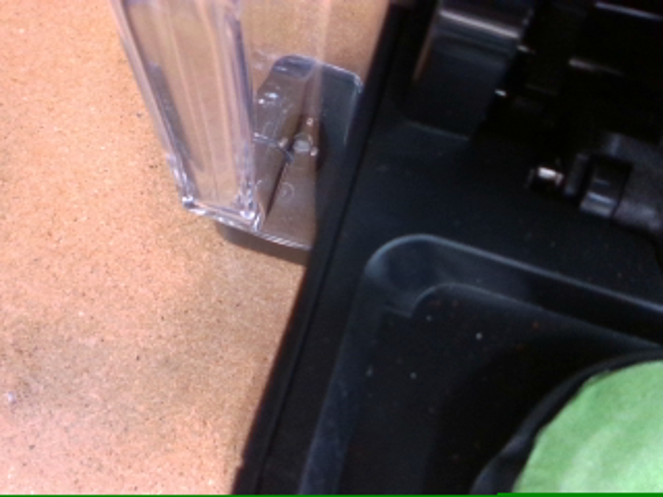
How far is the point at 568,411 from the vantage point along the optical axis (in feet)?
0.27

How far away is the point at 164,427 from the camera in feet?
1.10

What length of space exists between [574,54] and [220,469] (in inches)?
11.37

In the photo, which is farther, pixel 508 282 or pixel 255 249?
pixel 255 249

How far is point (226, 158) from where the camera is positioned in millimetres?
176

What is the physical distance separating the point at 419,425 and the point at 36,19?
42.2 centimetres

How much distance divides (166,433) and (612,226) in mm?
292

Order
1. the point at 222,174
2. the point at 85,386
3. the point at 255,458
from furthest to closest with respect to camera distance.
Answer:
the point at 85,386
the point at 222,174
the point at 255,458

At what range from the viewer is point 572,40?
99mm

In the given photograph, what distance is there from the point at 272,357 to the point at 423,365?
26.9 cm

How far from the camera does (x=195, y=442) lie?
33.4 centimetres

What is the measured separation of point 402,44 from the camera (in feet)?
0.33

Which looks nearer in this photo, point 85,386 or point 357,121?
point 357,121

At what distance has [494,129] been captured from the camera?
0.10m

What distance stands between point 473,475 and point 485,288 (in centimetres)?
2.7

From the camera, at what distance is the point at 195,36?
0.433ft

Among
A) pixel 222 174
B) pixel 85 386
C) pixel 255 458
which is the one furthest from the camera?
pixel 85 386

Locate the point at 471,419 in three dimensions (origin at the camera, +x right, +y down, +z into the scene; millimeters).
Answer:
(18, 24, 91)

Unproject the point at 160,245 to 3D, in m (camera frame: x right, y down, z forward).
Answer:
(-0.105, -0.001, 0.369)

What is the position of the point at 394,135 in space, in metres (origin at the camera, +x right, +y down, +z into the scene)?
(0.008, -0.017, 0.095)

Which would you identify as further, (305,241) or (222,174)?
(305,241)

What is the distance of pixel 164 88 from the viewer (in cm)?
15.2

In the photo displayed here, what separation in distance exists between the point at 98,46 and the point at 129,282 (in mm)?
162
